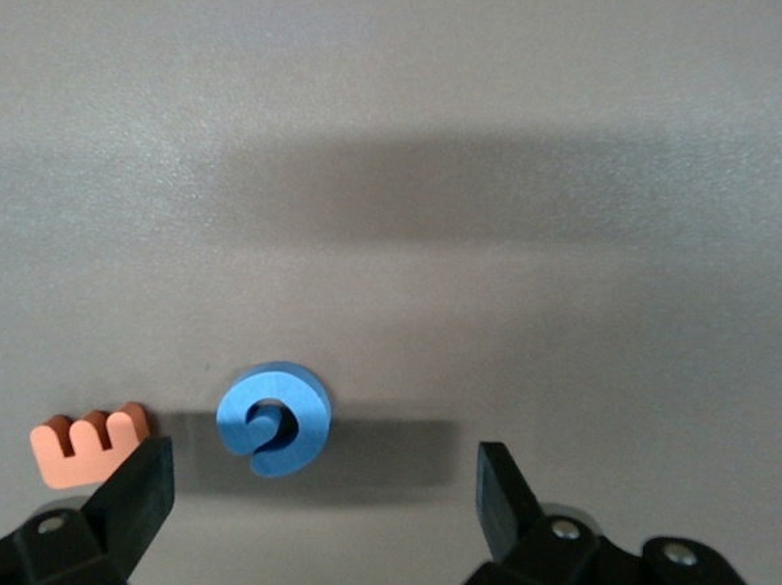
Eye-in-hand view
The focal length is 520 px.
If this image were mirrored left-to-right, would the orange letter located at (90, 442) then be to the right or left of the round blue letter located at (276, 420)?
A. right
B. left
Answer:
A
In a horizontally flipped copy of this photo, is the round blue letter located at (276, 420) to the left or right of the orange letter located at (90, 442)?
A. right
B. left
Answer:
B
